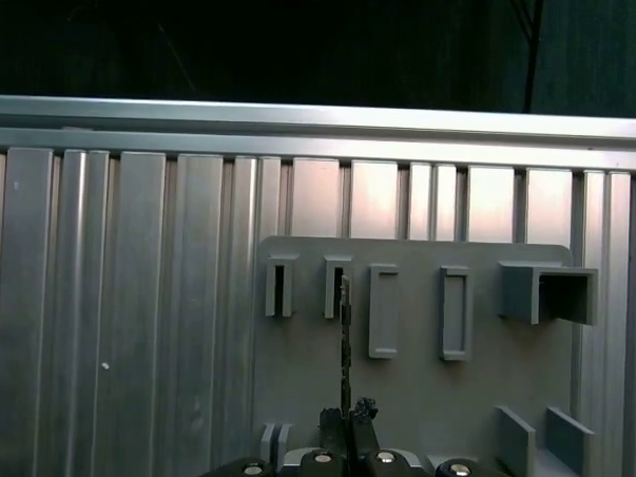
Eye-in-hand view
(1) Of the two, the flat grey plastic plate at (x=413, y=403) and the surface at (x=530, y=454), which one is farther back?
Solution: flat grey plastic plate at (x=413, y=403)
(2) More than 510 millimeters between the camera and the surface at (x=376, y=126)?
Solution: no
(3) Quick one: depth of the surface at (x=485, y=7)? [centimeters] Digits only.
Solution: 113.3
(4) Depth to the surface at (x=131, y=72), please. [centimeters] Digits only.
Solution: 112.5
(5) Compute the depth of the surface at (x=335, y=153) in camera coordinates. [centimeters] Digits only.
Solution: 28.4
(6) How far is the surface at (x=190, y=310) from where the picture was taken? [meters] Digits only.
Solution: 0.280
